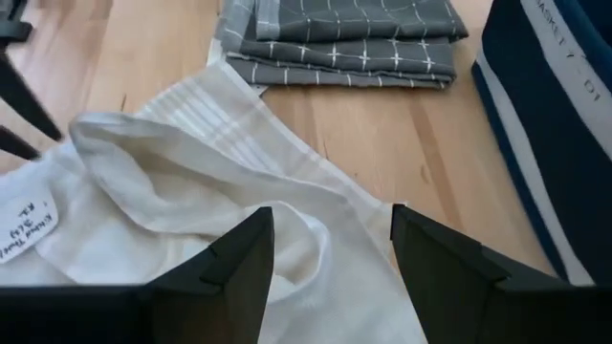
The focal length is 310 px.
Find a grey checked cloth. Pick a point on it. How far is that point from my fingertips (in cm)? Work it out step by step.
Where the fingertips would meet: at (333, 225), depth ≈ 10.9 cm
Grey checked cloth: at (364, 61), depth ≈ 30.9 cm
Ahead = object depth − fingertip depth = 30.9 − 10.9 = 20.0 cm
Right of the fingertips ≈ 5.1 cm
Down from the fingertips ≈ -12.9 cm
Total distance = √(ahead² + right² + down²) = √(20.0² + 5.1² + (-12.9)²) = 24.3 cm
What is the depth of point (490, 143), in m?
0.28
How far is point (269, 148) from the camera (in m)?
0.27
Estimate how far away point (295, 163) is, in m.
0.27
